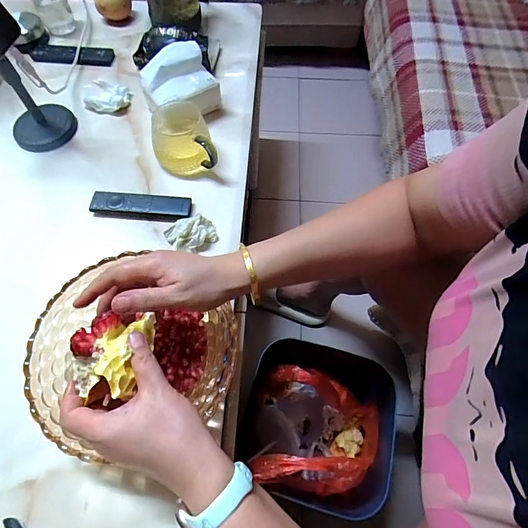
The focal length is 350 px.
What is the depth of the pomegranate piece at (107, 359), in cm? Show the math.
Edges: (112, 312), (112, 407)
Physical size parallel to the image plane ≈ 8.8 cm
Size in the image = 407 − 312 = 95 px
Distance from the camera = focal length × physical size / size in the image = 350 × 8.8 / 95 = 32.4 cm
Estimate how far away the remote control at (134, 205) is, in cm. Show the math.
Edges: (90, 201), (191, 209)
Physical size parallel to the image plane ≈ 16.0 cm
Size in the image = √((191 − 90)² + (209 − 201)²) = 101 px
Distance from the camera = focal length × physical size / size in the image = 350 × 16.0 / 101 = 55.4 cm
